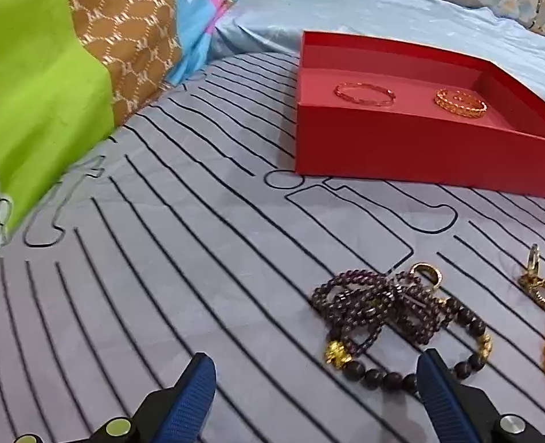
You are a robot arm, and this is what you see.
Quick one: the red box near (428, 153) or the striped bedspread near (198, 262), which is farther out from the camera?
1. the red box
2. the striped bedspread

1

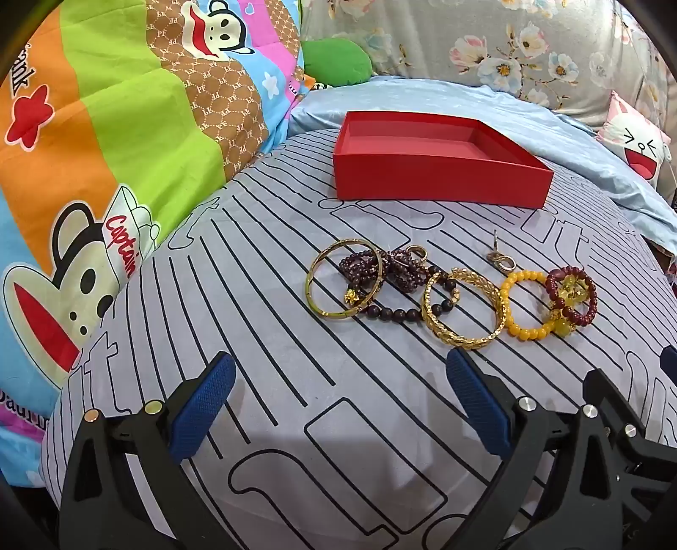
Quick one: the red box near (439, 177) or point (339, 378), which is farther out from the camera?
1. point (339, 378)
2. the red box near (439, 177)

2

